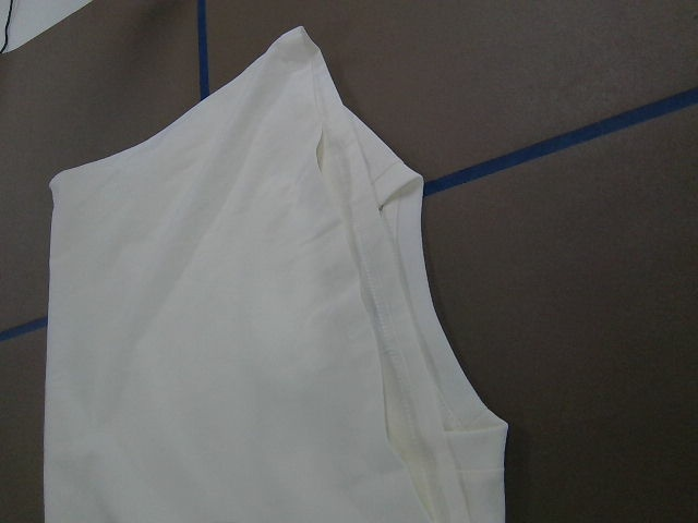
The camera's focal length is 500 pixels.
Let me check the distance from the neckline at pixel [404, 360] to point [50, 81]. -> 21.7 inches
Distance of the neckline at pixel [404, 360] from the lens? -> 12.1 inches
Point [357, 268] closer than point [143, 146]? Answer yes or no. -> yes
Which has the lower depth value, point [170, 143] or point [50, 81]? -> point [170, 143]
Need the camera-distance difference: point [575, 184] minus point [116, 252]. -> -5.6 inches
